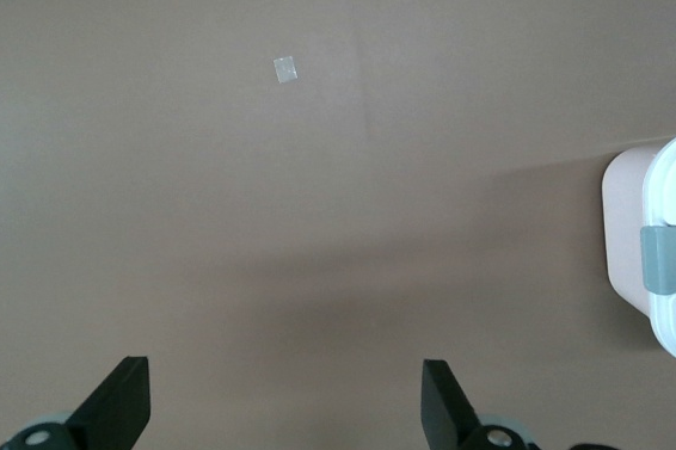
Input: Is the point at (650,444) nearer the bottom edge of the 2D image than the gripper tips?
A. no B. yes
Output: B
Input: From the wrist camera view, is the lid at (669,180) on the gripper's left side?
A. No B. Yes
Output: A
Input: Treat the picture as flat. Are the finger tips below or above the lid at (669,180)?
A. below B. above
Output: A
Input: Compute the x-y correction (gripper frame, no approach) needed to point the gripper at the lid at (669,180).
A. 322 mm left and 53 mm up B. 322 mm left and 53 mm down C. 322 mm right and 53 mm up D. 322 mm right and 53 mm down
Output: C
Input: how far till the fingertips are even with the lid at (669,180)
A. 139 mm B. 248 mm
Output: B
